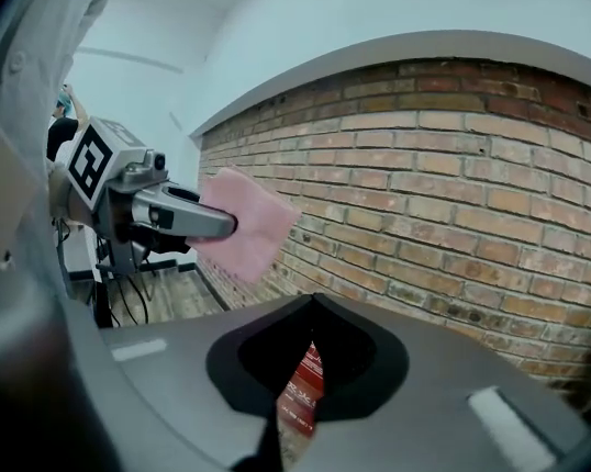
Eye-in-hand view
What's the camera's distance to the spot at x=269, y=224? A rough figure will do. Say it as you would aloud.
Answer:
One hundred seventy millimetres.
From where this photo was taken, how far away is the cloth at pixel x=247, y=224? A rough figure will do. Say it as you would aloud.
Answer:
One hundred seventy-four millimetres.
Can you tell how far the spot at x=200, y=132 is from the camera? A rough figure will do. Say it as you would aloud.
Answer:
One thousand two hundred fifty-one millimetres.
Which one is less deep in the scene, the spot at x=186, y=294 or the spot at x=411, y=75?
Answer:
The spot at x=411, y=75.
